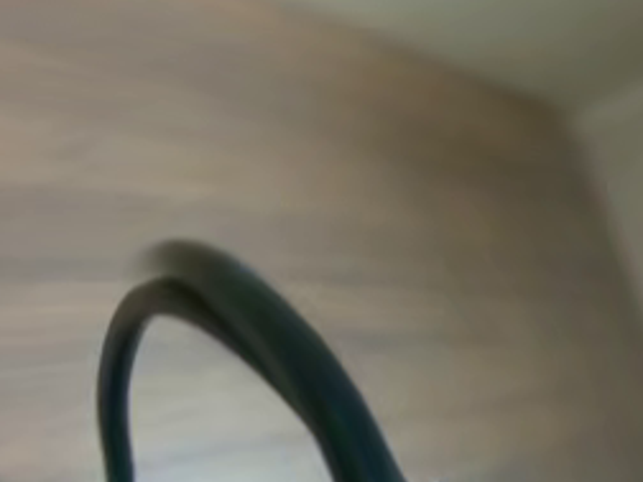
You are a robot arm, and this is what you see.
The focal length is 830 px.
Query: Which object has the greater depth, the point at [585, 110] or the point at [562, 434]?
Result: point at [585, 110]
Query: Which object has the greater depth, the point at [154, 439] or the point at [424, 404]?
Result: point at [424, 404]
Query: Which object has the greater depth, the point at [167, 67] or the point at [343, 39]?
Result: point at [343, 39]
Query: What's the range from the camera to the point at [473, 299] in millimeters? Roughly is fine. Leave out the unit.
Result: 689
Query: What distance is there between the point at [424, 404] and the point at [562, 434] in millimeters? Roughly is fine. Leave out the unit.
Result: 195
